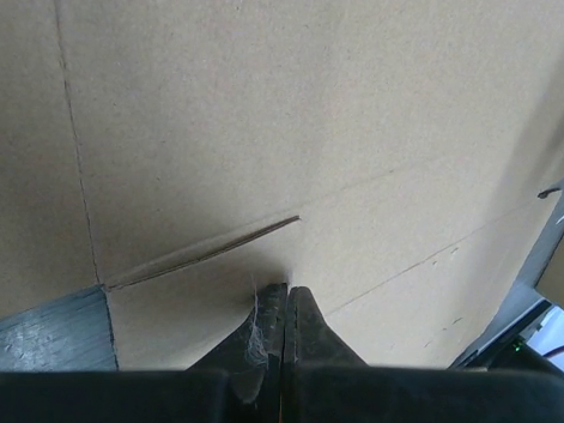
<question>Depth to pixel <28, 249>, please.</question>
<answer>0.082 m.</answer>
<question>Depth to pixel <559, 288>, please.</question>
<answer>0.435 m.</answer>
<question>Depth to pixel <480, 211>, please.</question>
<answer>0.228 m.</answer>
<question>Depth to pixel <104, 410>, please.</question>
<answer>0.032 m.</answer>
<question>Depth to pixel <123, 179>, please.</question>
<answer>0.087 m.</answer>
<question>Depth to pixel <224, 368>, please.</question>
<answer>0.081 m.</answer>
